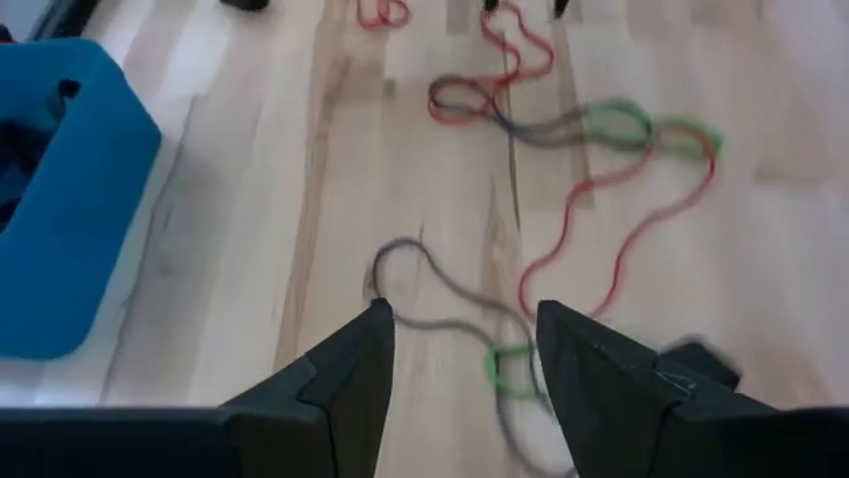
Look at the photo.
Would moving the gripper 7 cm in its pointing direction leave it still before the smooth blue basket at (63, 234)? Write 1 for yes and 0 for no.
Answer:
1
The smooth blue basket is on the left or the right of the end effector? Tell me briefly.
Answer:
Left, no doubt.
